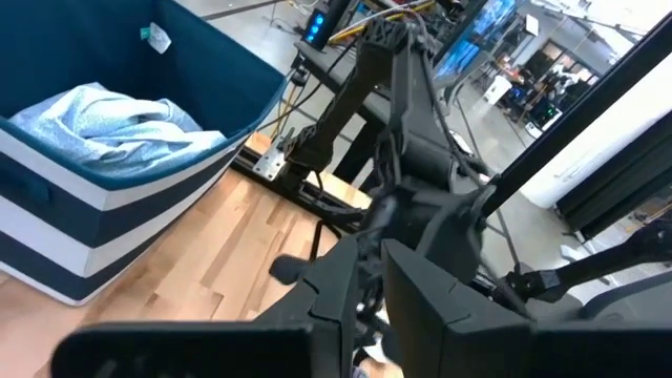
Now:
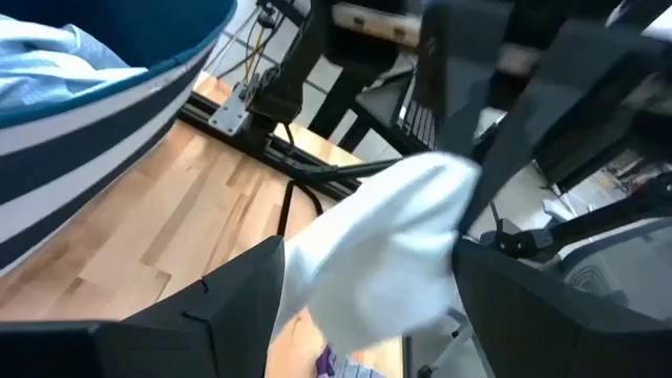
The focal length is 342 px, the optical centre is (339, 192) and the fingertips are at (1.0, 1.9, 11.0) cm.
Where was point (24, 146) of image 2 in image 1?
[145, 196]
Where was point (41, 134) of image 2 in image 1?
[158, 187]
